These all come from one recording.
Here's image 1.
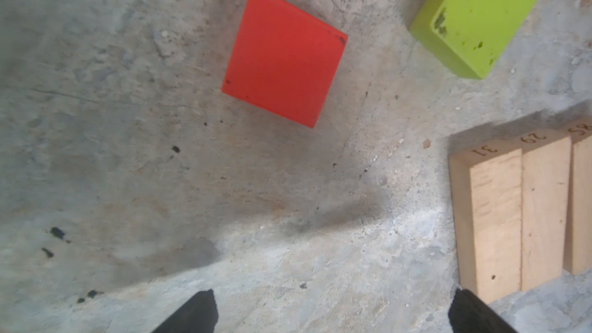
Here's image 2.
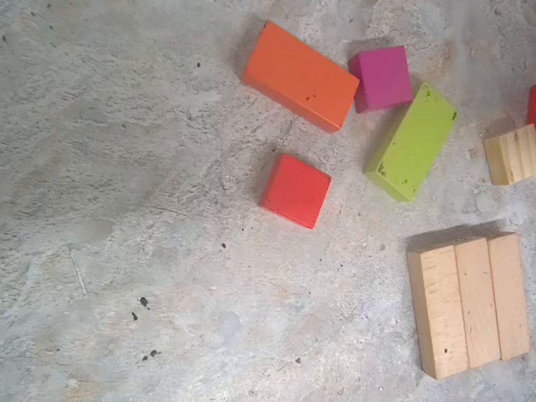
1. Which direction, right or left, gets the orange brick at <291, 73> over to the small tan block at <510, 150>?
Right
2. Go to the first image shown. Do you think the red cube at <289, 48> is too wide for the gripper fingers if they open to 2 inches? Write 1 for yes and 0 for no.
0
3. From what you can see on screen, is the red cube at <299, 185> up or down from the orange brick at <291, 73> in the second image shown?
Down
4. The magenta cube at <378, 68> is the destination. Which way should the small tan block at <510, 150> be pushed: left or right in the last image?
Left
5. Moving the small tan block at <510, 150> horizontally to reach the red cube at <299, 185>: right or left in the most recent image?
Left
